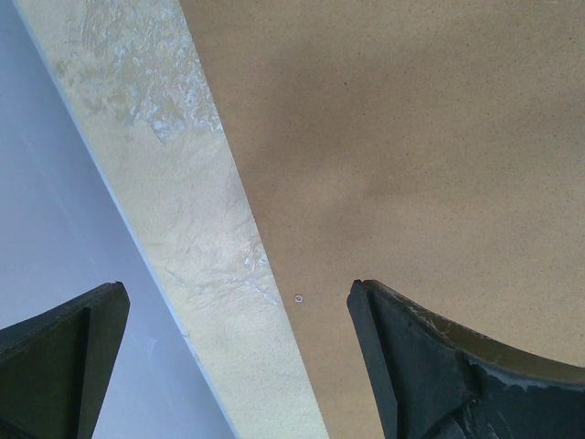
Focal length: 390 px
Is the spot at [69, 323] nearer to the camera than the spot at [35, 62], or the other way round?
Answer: spot at [69, 323]
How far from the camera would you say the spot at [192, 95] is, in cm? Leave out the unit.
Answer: 20.2
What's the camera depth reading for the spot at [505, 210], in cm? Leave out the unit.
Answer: 17.8
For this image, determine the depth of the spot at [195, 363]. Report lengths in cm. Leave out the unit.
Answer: 28.4
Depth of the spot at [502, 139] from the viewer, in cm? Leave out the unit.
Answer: 16.8
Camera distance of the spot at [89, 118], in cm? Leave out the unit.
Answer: 22.7
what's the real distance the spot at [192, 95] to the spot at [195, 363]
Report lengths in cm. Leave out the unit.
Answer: 19.1
